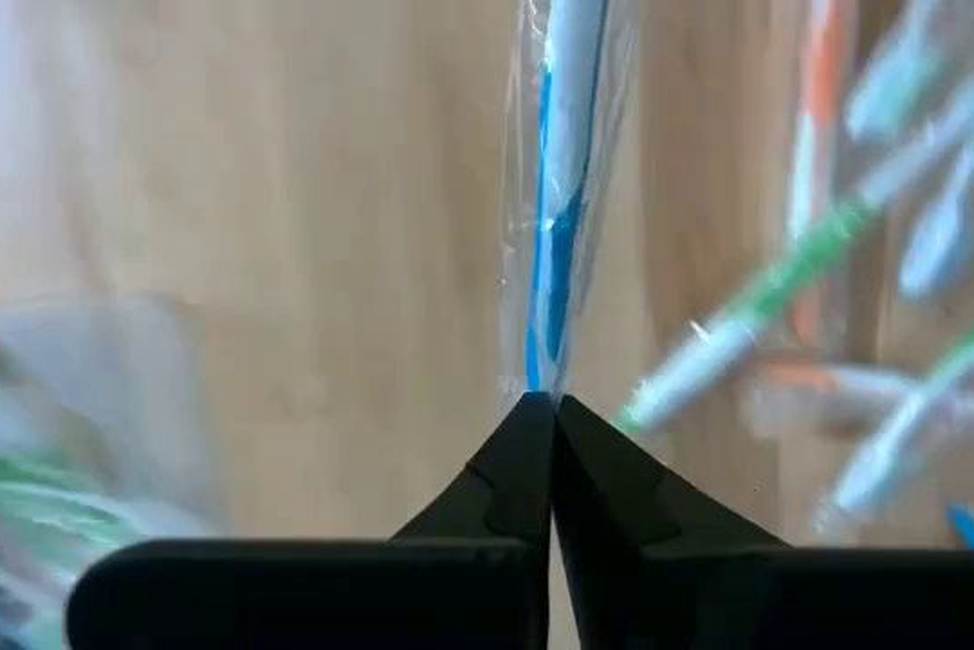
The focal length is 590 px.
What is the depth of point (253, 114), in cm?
22.4
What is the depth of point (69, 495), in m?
0.238
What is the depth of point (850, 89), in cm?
19.4
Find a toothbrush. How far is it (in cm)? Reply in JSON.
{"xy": [572, 35], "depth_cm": 20.5}
